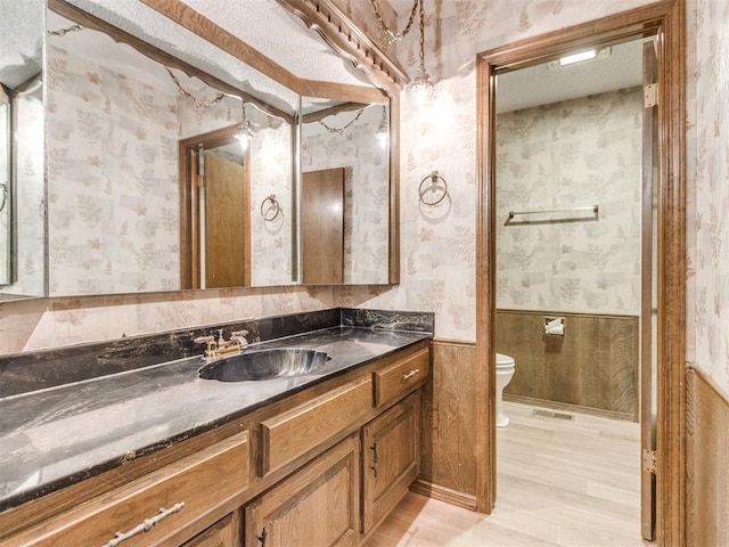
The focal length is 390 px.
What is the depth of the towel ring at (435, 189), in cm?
204.0
